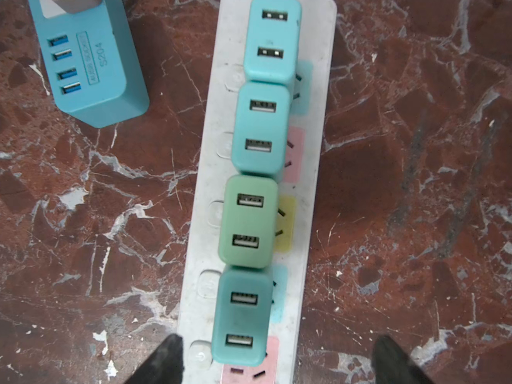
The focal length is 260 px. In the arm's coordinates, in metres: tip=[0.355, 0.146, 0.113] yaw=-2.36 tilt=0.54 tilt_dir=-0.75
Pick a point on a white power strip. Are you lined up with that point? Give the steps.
White power strip: pixel (304, 245)
Going straight down, the gripper lands at: (272, 317)
Gap right in the image: about 0.020 m
Gap up in the image: about 0.027 m
Image right, in the arm's axes = (cos(yaw), sin(yaw)) = (cos(-2.36), sin(-2.36)) = (-0.710, -0.704)
Image up, in the arm's axes = (-sin(yaw), cos(yaw)) = (0.704, -0.710)
Move = gap right * image right + gap up * image up = 0.020 * (-0.710, -0.704) + 0.027 * (0.704, -0.710) = (0.005, -0.033) m
Target = tip + move = (0.355, 0.146) + (0.005, -0.033) = (0.360, 0.113) m
Distance to move = sqrt(0.005^2 + (-0.033)^2) = 0.033 m
Lined up (within 0.02 m)? 0.033 >= 0.02, so no
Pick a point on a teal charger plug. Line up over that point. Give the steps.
Teal charger plug: pixel (242, 317)
Going straight down, the gripper lands at: (272, 317)
Gap right in the image: about -0.014 m
Gap up in the image: about 0.000 m
Image right, in the arm's axes = (cos(yaw), sin(yaw)) = (cos(-2.36), sin(-2.36)) = (-0.710, -0.704)
Image up, in the arm's axes = (-sin(yaw), cos(yaw)) = (0.704, -0.710)
Move = gap right * image right + gap up * image up = -0.014 * (-0.710, -0.704) + 0.000 * (0.704, -0.710) = (0.010, 0.010) m
Target = tip + move = (0.355, 0.146) + (0.010, 0.010) = (0.365, 0.156) m
Distance to move = sqrt(0.010^2 + 0.010^2) = 0.014 m
Lined up before the move (within 0.02 m)? 0.014 < 0.02, so yes
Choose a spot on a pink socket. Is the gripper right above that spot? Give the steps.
Pink socket: pixel (250, 374)
Going straight down, the gripper lands at: (272, 317)
Gap right in the image: about -0.015 m
Gap up in the image: about -0.049 m
Image right, in the arm's axes = (cos(yaw), sin(yaw)) = (cos(-2.36), sin(-2.36)) = (-0.710, -0.704)
Image up, in the arm's axes = (-sin(yaw), cos(yaw)) = (0.704, -0.710)
Move = gap right * image right + gap up * image up = -0.015 * (-0.710, -0.704) + (-0.049) * (0.704, -0.710) = (-0.024, 0.045) m
Target = tip + move = (0.355, 0.146) + (-0.024, 0.045) = (0.331, 0.191) m
Distance to move = sqrt((-0.024)^2 + 0.045^2) = 0.051 m
Lined up (within 0.02 m)? 0.051 >= 0.02, so no
